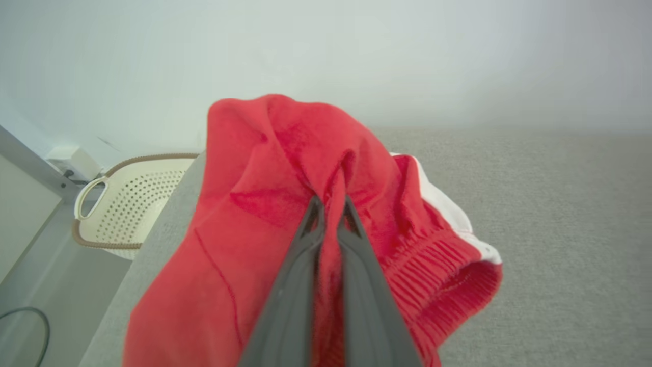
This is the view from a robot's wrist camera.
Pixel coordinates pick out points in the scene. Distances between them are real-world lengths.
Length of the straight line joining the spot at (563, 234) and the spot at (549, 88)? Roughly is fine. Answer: 0.29 m
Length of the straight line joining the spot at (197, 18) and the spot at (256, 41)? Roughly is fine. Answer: 0.08 m
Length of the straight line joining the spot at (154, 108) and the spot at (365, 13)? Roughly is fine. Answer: 0.38 m
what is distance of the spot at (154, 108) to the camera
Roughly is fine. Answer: 0.43 m
